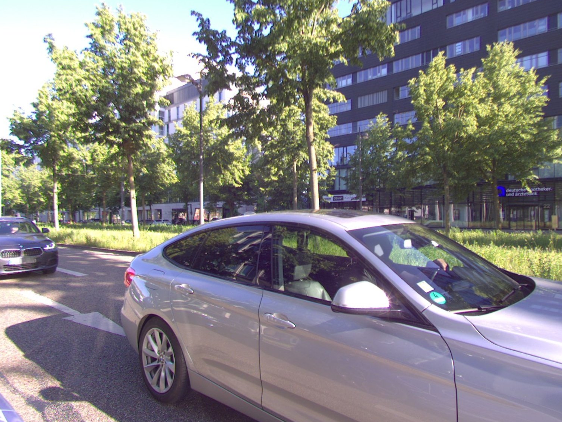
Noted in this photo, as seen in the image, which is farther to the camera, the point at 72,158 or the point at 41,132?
the point at 41,132

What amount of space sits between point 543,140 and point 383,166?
11.3 m

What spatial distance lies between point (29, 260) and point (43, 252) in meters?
0.38

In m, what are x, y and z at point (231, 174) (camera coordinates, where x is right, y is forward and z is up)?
(-4.43, 33.76, 3.22)

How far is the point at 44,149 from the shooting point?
21.6 meters

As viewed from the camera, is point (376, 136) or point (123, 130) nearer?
point (123, 130)

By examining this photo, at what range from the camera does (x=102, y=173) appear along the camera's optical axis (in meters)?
42.9

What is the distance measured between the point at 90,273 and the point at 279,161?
18.7 m

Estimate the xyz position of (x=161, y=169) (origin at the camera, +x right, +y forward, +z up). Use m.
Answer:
(-12.39, 38.52, 4.11)

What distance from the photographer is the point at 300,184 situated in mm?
37215

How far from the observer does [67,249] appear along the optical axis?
715 inches

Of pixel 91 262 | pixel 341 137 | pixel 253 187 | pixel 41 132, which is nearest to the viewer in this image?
pixel 91 262

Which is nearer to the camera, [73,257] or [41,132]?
[73,257]

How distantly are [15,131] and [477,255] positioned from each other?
83.9 ft

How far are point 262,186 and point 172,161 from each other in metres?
10.3

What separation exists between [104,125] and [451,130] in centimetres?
1531

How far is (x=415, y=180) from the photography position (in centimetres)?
1957

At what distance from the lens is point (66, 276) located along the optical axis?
959cm

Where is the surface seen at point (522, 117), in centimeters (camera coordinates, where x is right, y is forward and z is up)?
(1583, 2423, 596)

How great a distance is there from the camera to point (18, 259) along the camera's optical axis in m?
9.24

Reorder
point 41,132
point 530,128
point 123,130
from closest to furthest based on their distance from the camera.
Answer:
point 123,130 → point 41,132 → point 530,128

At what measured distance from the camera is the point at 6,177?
39.7 m

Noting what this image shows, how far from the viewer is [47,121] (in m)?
22.6
